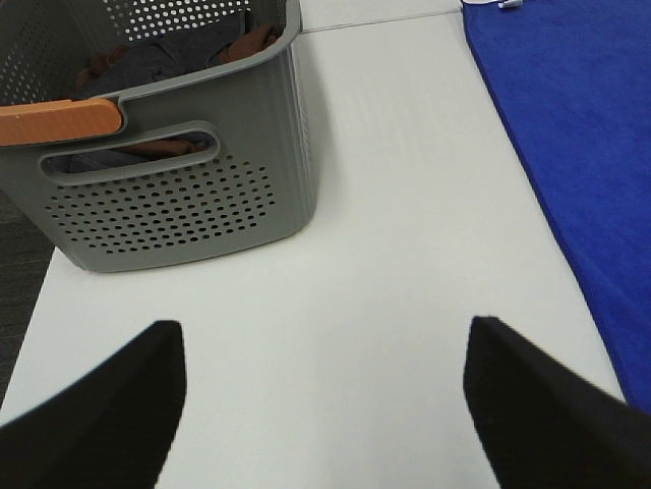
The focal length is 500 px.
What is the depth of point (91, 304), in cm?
44.0
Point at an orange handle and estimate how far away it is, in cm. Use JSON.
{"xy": [55, 120], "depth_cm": 30.6}
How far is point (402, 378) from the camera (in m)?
0.369
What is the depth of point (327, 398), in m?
0.366
